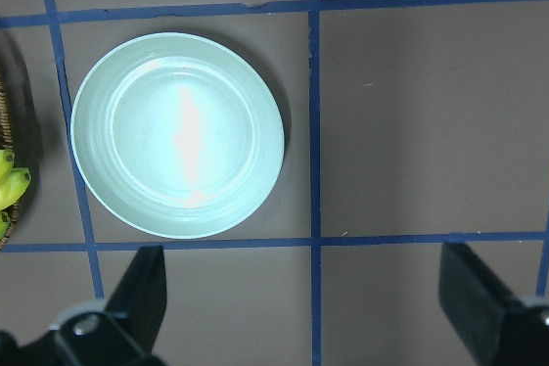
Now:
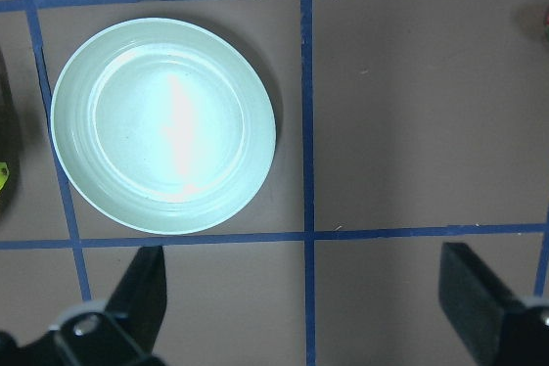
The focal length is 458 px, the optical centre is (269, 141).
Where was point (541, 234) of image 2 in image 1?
[541, 242]
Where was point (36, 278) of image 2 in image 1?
[53, 280]
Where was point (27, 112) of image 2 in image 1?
[48, 121]
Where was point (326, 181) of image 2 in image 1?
[332, 189]
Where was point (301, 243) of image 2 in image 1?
[308, 248]
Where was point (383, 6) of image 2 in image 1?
[387, 22]
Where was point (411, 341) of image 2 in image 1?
[415, 345]
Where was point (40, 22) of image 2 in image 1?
[63, 36]
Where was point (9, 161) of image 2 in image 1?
[30, 167]
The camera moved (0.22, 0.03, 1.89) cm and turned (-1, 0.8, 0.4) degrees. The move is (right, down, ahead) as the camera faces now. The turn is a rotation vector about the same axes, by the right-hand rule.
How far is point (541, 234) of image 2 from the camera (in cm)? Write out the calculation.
Match in image 1: (541, 242)
Lens distortion: small
Without the rotation = (541, 242) rotated by (1, -0.8, -0.4) degrees = (532, 231)
Parallax in x = 532 - 541 = -9 px, too small to triangulate
Estimated depth: about 45.8 cm
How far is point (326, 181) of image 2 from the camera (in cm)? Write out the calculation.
Match in image 1: (332, 189)
Lens distortion: small
Without the rotation = (332, 189) rotated by (1, -0.8, -0.4) degrees = (326, 180)
Parallax in y = 180 - 181 = -1 px, too small to triangulate
Estimated depth: about 44.4 cm
